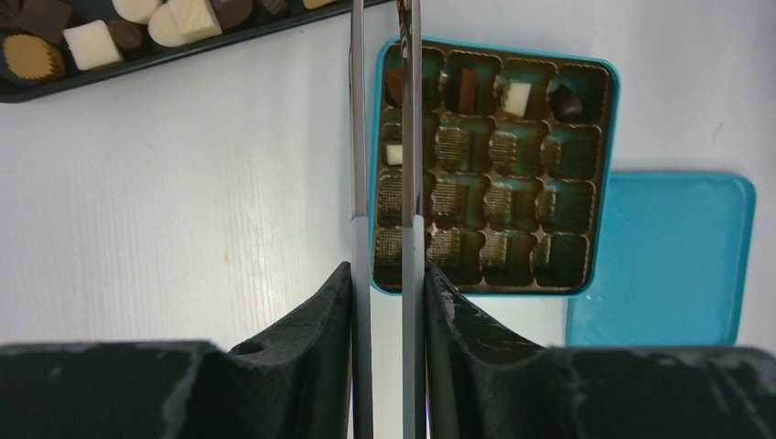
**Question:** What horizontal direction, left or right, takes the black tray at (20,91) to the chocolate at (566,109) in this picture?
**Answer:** right

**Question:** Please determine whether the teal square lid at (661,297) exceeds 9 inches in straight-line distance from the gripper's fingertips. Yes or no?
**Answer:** yes

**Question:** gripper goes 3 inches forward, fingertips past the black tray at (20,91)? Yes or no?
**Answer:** no

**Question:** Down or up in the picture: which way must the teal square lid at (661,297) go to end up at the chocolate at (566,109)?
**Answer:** up

